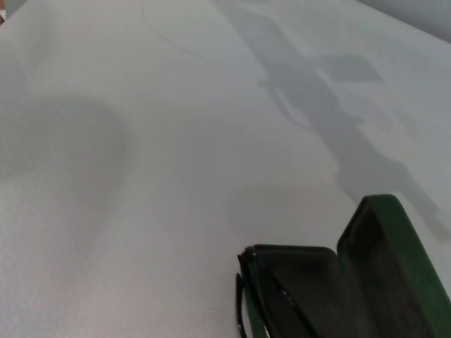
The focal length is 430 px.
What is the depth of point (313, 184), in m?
0.340
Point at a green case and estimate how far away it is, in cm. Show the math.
Location: (379, 289)
Edge pixels: (241, 266), (432, 266)
Span in the image = 432 − 241 = 191 px
Actual span ≈ 10.9 cm
Distance from the camera = focal length × actual span ÷ span in the image = 430 × 10.9 ÷ 191 = 24.5 cm
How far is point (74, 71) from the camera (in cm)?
32.6
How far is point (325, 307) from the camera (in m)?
0.261
